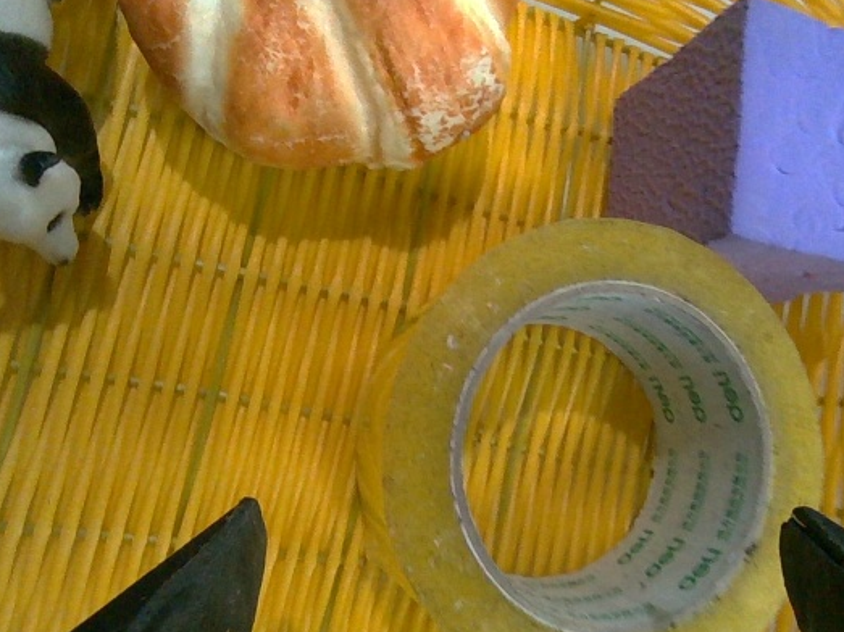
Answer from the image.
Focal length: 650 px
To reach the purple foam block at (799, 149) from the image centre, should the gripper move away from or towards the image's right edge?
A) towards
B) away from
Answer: A
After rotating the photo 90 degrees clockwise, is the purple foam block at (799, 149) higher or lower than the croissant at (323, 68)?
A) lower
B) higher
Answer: A
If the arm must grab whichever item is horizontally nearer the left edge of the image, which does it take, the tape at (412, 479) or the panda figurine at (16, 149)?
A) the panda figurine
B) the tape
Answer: A
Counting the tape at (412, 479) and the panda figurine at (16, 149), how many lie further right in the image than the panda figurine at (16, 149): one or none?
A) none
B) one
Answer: B
